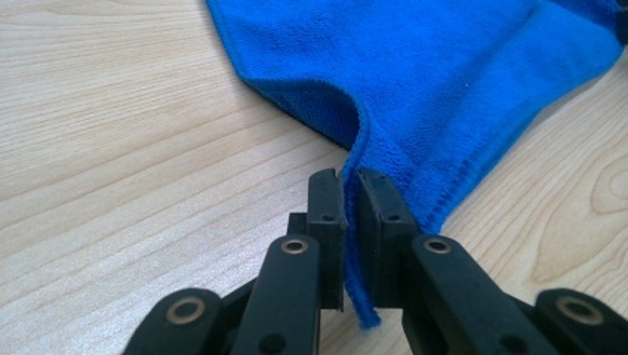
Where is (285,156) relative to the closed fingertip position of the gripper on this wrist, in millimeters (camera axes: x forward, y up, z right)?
(29, 17, -23)

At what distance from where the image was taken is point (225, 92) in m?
0.156

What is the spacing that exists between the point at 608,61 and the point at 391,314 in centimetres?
22.8

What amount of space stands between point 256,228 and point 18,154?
0.097 meters

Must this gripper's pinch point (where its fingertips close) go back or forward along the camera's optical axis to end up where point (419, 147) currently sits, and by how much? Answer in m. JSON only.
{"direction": "forward", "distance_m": 0.037}

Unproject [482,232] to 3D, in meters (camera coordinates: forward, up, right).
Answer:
(0.138, -0.024, 0.072)

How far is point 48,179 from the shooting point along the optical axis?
0.395 feet

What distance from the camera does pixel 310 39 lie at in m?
0.178

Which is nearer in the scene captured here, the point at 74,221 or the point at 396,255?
the point at 396,255

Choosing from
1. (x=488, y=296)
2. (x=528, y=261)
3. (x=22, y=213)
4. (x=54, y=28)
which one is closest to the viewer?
(x=488, y=296)

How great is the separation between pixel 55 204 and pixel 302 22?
0.147 m

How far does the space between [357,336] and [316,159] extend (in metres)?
0.073

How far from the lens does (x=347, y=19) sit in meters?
0.193

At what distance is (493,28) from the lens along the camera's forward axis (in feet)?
0.709

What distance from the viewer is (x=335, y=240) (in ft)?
0.252

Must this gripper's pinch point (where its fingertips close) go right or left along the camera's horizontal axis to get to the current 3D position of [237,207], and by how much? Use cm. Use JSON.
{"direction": "left", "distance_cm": 4.0}

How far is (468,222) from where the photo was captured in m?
0.138

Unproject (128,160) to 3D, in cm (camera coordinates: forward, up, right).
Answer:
(13.0, 0.7, -7.6)

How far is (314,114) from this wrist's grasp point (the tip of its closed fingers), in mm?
46

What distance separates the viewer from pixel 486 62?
0.191 m

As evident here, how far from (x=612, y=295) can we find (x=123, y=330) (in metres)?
0.186

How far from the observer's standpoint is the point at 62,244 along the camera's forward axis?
11.0cm

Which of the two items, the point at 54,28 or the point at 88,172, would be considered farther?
the point at 54,28

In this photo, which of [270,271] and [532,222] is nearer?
[270,271]

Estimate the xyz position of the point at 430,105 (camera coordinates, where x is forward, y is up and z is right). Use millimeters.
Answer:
(169, 38, 61)

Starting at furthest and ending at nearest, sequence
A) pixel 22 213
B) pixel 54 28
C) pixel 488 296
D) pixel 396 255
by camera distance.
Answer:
1. pixel 54 28
2. pixel 22 213
3. pixel 396 255
4. pixel 488 296
